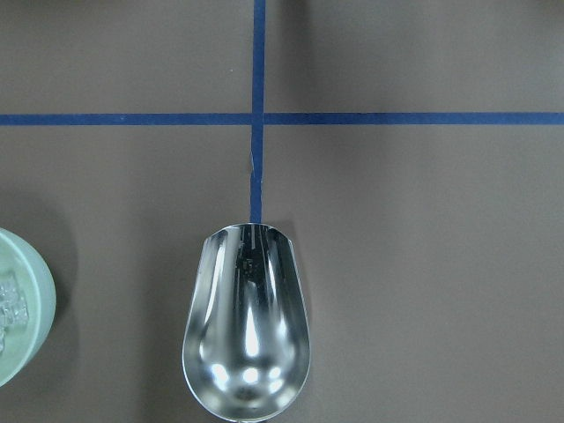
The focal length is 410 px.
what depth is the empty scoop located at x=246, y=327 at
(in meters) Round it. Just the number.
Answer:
0.32
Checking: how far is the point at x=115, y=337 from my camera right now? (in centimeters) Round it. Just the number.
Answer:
35
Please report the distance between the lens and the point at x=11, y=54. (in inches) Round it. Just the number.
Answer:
14
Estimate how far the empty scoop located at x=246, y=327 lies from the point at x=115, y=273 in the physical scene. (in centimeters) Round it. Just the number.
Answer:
13
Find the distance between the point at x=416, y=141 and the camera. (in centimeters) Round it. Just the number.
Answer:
34
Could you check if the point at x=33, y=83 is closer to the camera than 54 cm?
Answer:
Yep.
